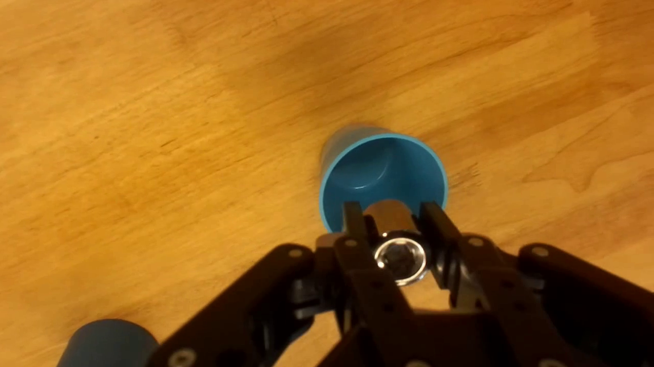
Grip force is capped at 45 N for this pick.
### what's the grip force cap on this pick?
45 N

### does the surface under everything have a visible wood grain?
yes, it does

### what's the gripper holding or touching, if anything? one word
cup

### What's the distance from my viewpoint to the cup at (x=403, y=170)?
27.0 cm.

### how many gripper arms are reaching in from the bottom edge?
one gripper

